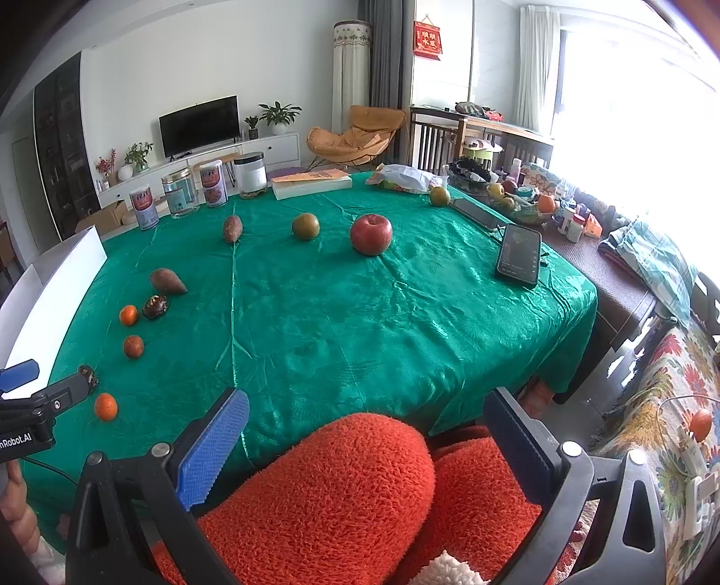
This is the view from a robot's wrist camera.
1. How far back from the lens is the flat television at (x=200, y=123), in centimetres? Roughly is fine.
203 cm.
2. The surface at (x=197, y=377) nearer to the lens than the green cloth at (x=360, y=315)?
Yep.
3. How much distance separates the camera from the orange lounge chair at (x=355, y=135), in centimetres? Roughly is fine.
214 cm.
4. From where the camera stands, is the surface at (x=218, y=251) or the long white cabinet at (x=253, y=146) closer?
The surface at (x=218, y=251).
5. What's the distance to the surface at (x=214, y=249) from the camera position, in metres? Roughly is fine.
0.47 m.
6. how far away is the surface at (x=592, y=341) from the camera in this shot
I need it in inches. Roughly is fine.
23 in.
